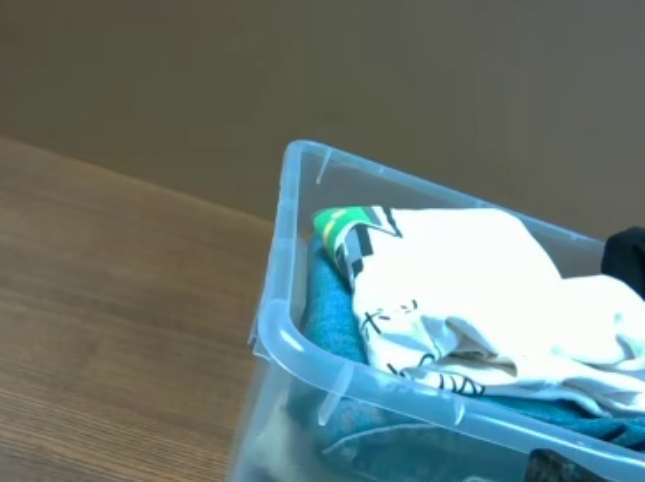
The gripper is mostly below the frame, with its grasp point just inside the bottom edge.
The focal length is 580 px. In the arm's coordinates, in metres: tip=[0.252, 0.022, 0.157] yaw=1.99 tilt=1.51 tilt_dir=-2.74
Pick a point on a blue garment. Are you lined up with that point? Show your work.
Blue garment: at (380, 444)
Spot straight below the gripper: below the picture
Gap right in the picture ≈ 0.075 m
Gap up in the picture ≈ 0.092 m
Picture right, in the arm's axes = (cos(yaw), sin(yaw)) = (cos(1.99), sin(1.99)) = (-0.407, 0.913)
Picture up, in the arm's axes = (-sin(yaw), cos(yaw)) = (-0.913, -0.407)
Move = gap right · picture right + gap up · picture up = 0.075 · (-0.407, 0.913) + 0.092 · (-0.913, -0.407) = (-0.115, 0.031) m
Target = tip + move = (0.252, 0.022) + (-0.115, 0.031) = (0.137, 0.053) m
Distance to move = √((-0.115)² + 0.031²) = 0.119 m
Lined up (within 0.02 m)? 0.119 ≥ 0.02, so no
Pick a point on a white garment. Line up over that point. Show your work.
White garment: at (479, 325)
Spot straight below the gripper: below the picture
Gap right in the picture ≈ 0.111 m
Gap up in the picture ≈ 0.131 m
Picture right, in the arm's axes = (cos(yaw), sin(yaw)) = (cos(1.99), sin(1.99)) = (-0.407, 0.913)
Picture up, in the arm's axes = (-sin(yaw), cos(yaw)) = (-0.913, -0.407)
Move = gap right · picture right + gap up · picture up = 0.111 · (-0.407, 0.913) + 0.131 · (-0.913, -0.407) = (-0.165, 0.048) m
Target = tip + move = (0.252, 0.022) + (-0.165, 0.048) = (0.087, 0.070) m
Distance to move = √((-0.165)² + 0.048²) = 0.172 m
Lined up already (within 0.02 m)? 0.172 ≥ 0.02, so no
